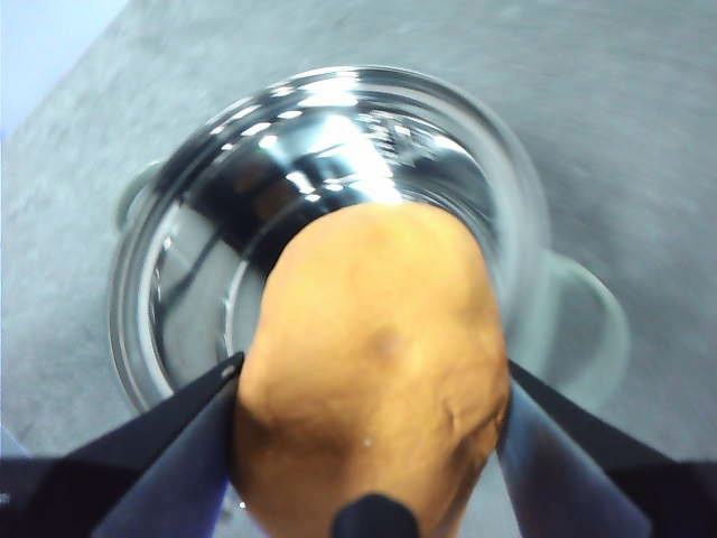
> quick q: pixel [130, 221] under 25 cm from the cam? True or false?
False.
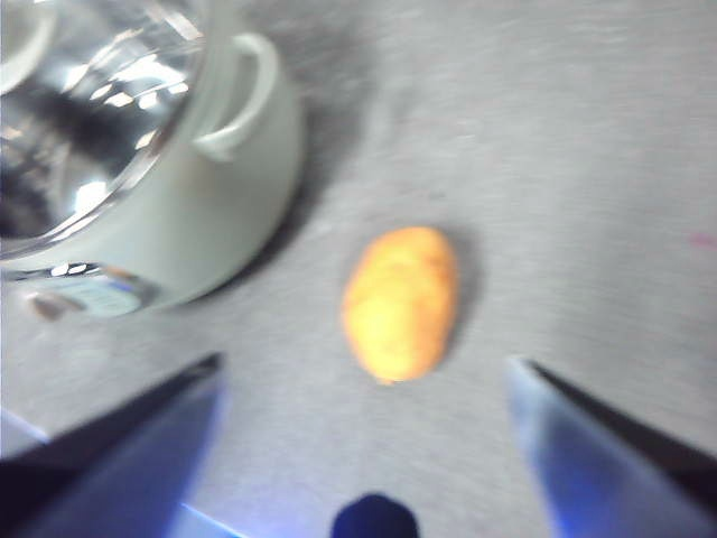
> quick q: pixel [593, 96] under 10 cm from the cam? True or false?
False.
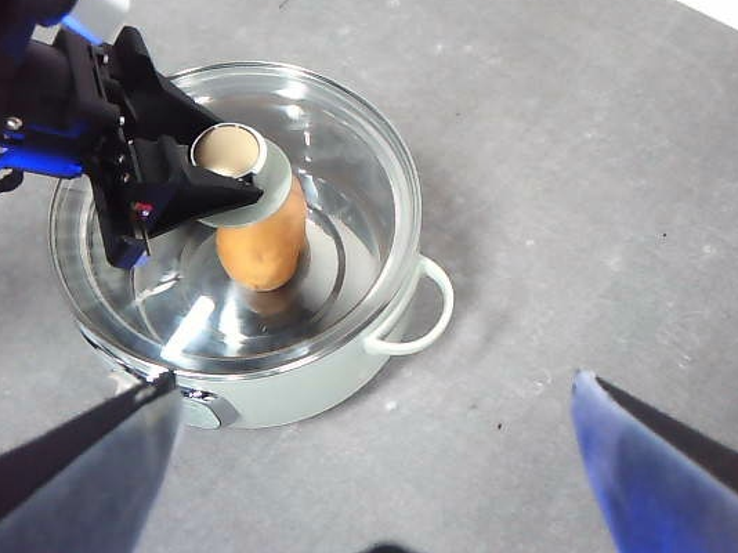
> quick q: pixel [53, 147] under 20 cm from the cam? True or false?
False.
